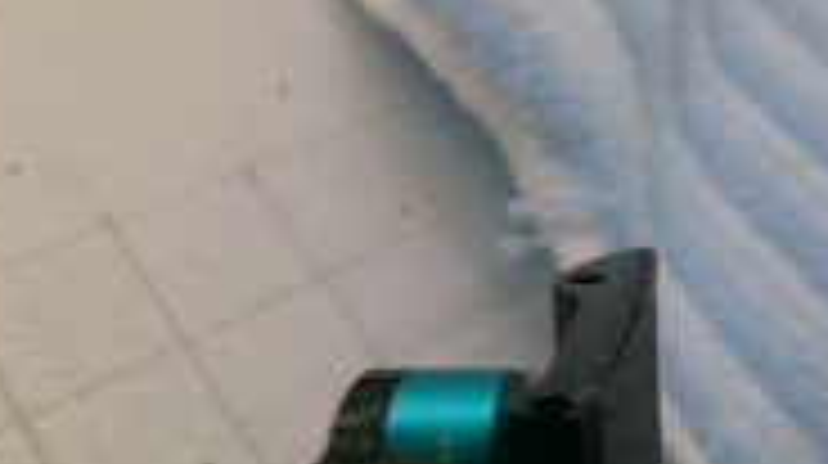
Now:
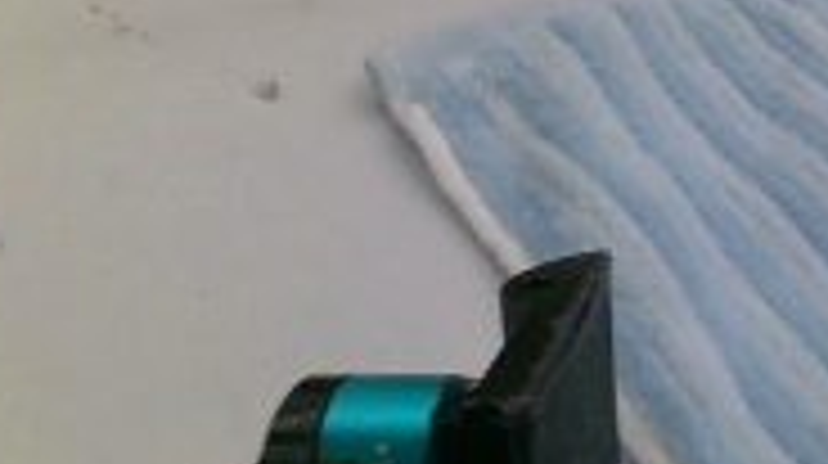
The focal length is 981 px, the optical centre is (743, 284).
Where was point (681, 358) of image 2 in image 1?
out of view
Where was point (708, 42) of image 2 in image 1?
out of view
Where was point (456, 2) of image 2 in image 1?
out of view
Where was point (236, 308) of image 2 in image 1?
out of view
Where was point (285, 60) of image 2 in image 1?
out of view
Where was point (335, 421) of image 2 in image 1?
on the gripper
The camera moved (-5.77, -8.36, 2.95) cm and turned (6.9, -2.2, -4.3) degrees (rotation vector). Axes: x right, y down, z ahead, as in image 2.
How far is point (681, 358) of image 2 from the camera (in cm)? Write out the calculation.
In image 1: out of view, so can't triangulate
Depth ≈ 18.3 cm
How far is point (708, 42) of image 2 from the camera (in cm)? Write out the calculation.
In image 1: out of view, so can't triangulate
Depth ≈ 25.4 cm
